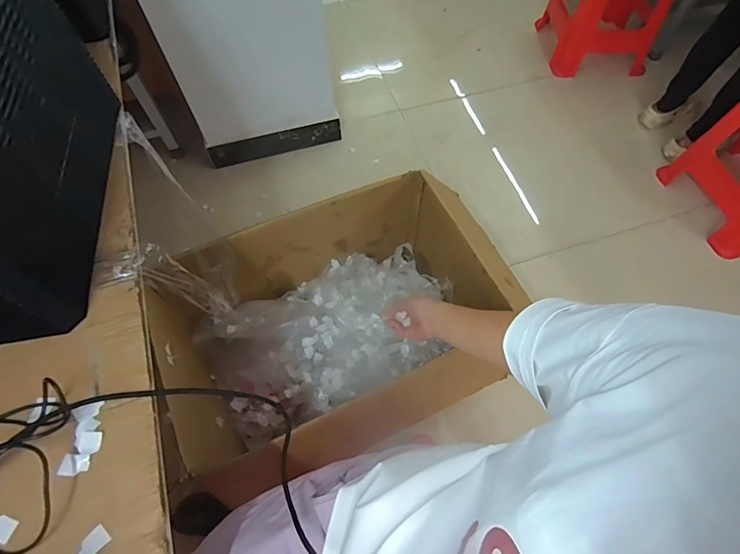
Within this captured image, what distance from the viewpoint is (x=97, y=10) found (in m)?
0.683

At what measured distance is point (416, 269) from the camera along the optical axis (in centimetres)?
110.9

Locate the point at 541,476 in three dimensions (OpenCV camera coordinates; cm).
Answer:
(10.1, 11.7, 24.3)

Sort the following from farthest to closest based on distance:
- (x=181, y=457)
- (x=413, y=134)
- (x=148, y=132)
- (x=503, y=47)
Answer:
1. (x=503, y=47)
2. (x=413, y=134)
3. (x=148, y=132)
4. (x=181, y=457)

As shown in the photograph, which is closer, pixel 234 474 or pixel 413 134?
pixel 234 474

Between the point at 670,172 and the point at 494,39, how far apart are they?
2.856ft

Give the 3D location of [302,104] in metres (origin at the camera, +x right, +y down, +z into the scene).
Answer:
(-0.215, -0.558, 1.359)

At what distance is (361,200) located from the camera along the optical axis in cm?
92.4

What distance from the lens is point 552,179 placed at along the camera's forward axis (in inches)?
69.00

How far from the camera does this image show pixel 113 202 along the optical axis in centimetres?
53.4

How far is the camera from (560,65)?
1.613 metres

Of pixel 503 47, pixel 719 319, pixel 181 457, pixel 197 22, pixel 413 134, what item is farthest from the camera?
pixel 503 47

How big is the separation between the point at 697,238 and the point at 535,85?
853mm

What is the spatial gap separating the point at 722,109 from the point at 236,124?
147.9 centimetres

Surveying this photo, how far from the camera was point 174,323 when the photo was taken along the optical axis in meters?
0.847

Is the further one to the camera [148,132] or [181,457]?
[148,132]

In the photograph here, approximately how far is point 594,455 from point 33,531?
1.505ft

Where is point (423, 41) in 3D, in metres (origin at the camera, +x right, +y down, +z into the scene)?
(0.245, -1.061, 1.867)

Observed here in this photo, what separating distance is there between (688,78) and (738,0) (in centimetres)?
25.9

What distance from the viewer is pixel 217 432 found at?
84.9 centimetres

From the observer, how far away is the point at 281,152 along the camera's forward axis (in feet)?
4.853

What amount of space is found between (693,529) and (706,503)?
0.012 meters

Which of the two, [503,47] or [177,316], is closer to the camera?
[177,316]
